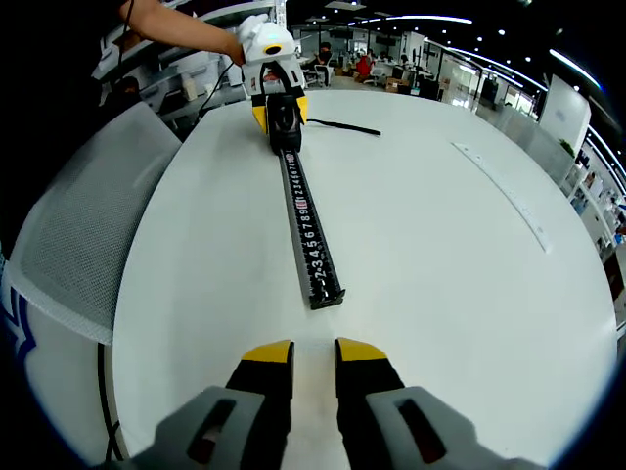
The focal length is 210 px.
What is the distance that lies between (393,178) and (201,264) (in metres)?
0.24

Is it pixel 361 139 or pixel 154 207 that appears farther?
pixel 361 139

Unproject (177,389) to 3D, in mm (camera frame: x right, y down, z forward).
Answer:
(-110, 116, 104)

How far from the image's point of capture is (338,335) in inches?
5.47

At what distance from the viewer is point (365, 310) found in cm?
15.0

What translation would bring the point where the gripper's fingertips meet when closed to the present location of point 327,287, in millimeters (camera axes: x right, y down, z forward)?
(3, -30, 20)

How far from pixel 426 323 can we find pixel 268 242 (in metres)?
0.16

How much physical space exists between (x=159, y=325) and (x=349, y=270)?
0.587ft

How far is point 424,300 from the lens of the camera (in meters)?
0.15

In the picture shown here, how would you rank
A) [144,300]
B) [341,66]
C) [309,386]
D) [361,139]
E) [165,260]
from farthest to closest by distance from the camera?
[341,66]
[361,139]
[165,260]
[144,300]
[309,386]

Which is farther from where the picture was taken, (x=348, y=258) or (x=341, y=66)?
(x=341, y=66)

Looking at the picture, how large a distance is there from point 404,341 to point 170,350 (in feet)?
0.62

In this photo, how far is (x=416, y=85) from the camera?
10.563ft

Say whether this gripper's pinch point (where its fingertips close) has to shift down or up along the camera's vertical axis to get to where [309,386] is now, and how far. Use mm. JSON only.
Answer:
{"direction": "down", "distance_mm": 36}

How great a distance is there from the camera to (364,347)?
9.2 centimetres

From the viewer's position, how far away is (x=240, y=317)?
0.478 feet

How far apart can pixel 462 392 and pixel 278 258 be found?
0.650 ft

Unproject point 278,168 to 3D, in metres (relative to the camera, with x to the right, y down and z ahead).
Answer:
(-0.052, -0.098, 0.262)

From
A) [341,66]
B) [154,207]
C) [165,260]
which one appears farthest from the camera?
[341,66]

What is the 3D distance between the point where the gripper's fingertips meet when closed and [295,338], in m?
0.02

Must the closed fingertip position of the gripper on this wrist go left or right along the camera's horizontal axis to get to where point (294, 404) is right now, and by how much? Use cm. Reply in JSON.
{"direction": "left", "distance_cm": 1.9}

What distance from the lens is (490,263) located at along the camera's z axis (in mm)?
170

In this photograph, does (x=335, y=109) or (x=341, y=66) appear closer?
(x=335, y=109)

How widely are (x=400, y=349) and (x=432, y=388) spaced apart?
0.04 meters

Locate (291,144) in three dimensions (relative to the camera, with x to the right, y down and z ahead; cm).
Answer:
(-3.6, -13.6, 26.5)

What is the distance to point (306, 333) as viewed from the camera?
0.459ft

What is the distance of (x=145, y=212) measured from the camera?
0.728 feet
